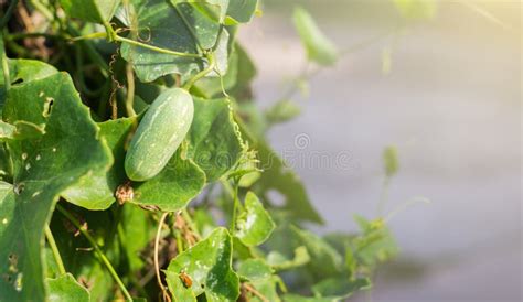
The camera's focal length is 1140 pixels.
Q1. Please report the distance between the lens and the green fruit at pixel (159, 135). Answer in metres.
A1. 0.580

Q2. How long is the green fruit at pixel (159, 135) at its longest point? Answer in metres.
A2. 0.053

